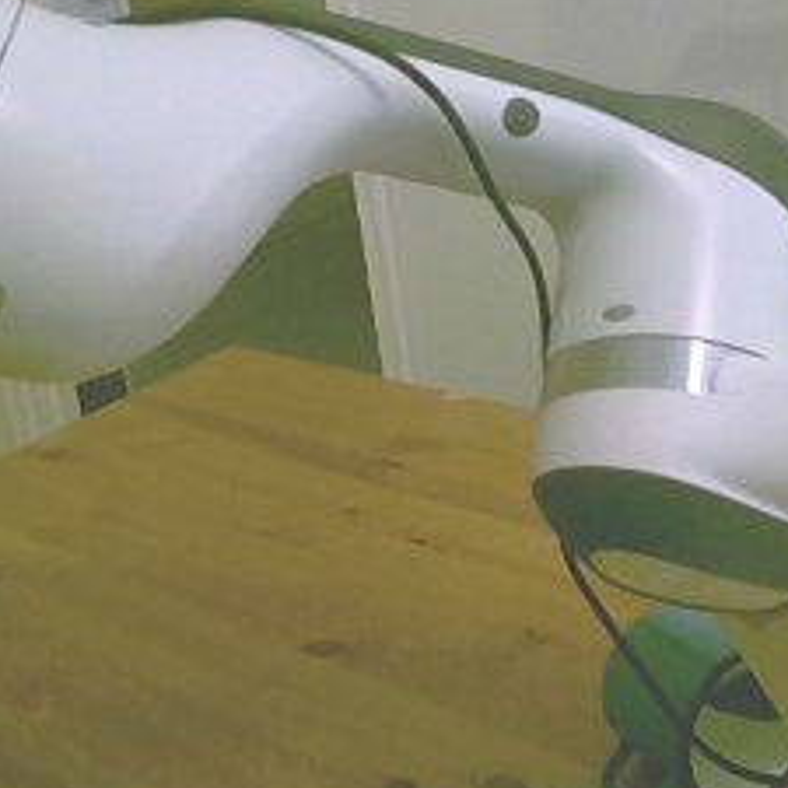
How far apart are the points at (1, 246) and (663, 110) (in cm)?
24.9
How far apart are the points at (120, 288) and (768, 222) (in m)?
0.239
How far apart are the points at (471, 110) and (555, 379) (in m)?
0.099
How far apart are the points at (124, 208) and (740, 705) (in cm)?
46.2
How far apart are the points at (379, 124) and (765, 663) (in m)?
0.331
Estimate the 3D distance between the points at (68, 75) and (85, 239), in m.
0.045
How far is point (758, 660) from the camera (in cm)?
62.6
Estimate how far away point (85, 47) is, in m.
0.385
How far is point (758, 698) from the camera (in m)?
0.661
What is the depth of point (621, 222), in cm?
49.5
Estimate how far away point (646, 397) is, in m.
0.455
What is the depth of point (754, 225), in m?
0.491
